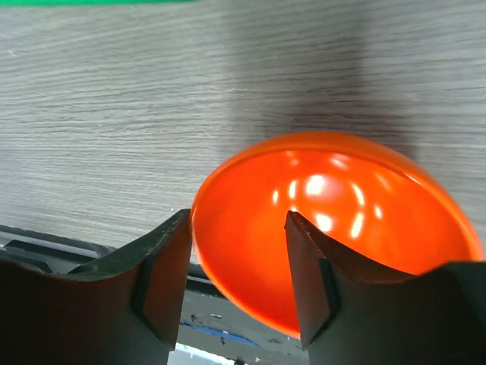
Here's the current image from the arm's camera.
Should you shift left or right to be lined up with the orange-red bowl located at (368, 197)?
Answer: It's right for the orange-red bowl located at (368, 197).
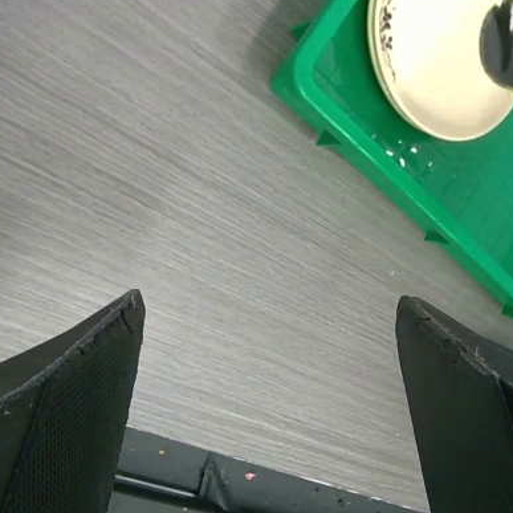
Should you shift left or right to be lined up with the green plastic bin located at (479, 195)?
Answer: It's right for the green plastic bin located at (479, 195).
